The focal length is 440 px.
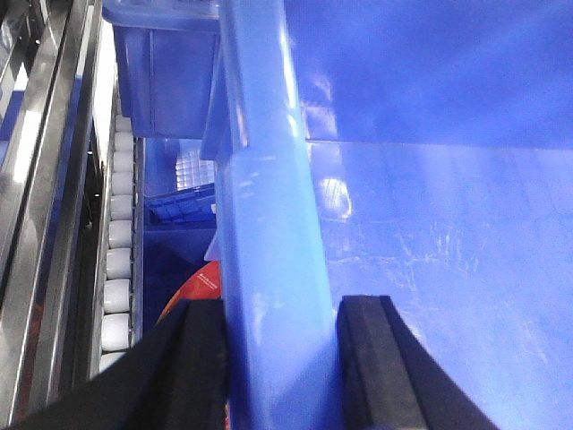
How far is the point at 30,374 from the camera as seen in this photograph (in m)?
0.35

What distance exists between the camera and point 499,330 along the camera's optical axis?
30.0 centimetres

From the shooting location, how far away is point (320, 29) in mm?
240

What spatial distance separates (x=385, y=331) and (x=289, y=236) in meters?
0.03

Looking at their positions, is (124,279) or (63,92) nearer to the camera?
(124,279)

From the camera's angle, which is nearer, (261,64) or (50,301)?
(261,64)

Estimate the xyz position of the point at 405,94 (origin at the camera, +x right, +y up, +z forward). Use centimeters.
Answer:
(8.8, 6.8, 29.7)

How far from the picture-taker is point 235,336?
9.4cm

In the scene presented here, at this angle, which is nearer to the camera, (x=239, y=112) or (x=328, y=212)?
(x=239, y=112)

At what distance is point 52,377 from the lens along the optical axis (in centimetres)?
37.9

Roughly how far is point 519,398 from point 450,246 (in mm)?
104

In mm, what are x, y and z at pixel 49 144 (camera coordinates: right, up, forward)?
(-248, 57, 492)

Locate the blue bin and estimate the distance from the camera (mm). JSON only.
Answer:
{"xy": [264, 178], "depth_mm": 112}

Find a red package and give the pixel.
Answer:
(201,287)

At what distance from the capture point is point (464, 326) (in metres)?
0.30

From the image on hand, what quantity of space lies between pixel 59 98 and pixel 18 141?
0.304 ft

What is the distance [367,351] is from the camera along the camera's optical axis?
3.30 inches

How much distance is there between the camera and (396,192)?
0.33m

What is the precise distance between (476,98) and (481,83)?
1.6 centimetres
